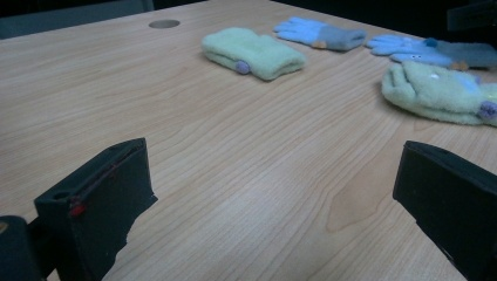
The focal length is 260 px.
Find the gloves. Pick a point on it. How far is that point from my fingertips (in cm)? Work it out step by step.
Where the fingertips would meet: at (270, 157), depth ~ 11.4 cm
Gloves: at (252, 53), depth ~ 27.6 cm
Ahead = object depth - fingertip depth = 27.6 - 11.4 = 16.2 cm
Right of the fingertips ~ -0.5 cm
Down from the fingertips ~ -10.2 cm
Distance = sqrt(ahead**2 + right**2 + down**2) = sqrt(16.2**2 + (-0.5)**2 + (-10.2)**2) = 19.2 cm
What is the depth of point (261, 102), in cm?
23.4
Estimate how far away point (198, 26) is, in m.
0.404
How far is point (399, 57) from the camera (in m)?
0.300
